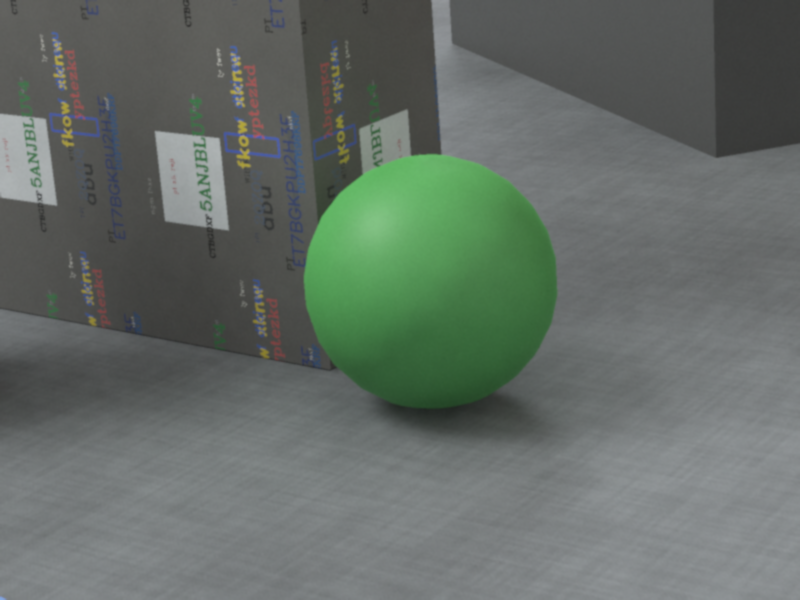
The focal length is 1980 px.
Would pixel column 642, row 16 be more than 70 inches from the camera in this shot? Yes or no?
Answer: no
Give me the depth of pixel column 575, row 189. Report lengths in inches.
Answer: 28.1 inches
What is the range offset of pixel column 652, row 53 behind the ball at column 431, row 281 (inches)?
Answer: 11.3 inches
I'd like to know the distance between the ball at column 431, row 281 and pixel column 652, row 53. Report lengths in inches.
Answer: 12.4 inches
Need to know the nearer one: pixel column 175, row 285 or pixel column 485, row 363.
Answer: pixel column 485, row 363
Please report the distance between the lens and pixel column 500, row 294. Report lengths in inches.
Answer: 19.4 inches
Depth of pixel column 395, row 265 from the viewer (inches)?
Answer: 19.3 inches
